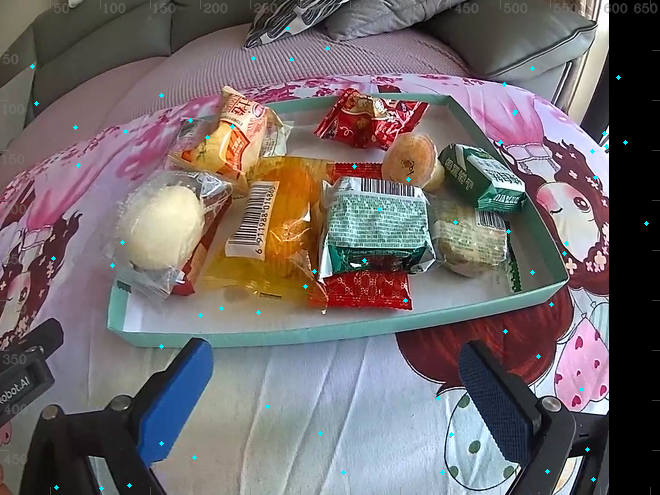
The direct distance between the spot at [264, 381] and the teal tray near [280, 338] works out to 3 cm.
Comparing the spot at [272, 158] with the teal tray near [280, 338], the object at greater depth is the spot at [272, 158].
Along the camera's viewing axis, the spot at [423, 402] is 13 cm out.
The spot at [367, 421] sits 13 cm from the camera.
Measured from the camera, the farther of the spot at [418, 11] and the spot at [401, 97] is the spot at [418, 11].
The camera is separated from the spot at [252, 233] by 16 cm.
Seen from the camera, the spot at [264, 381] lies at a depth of 15 cm.
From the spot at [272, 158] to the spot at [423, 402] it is 18 cm.
